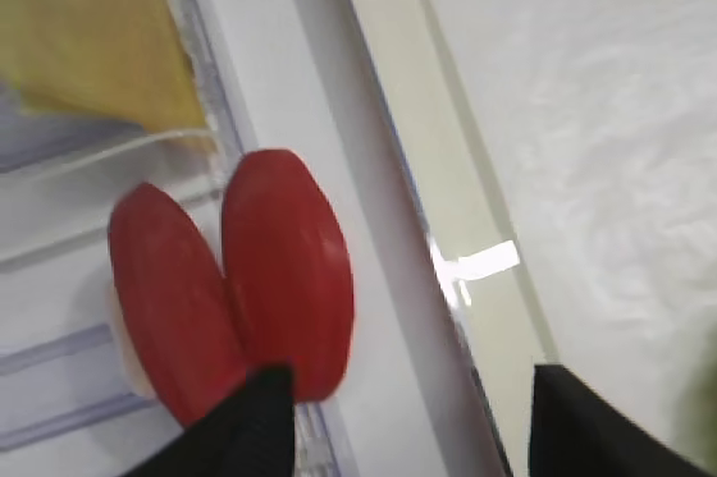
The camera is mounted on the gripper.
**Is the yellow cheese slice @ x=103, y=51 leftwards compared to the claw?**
Yes

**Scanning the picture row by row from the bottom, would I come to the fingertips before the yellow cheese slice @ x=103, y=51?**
Yes

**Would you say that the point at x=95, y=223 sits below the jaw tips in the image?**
No

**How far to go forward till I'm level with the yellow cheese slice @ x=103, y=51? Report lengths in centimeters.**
11.2 cm

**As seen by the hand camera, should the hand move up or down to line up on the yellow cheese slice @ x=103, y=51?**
Up

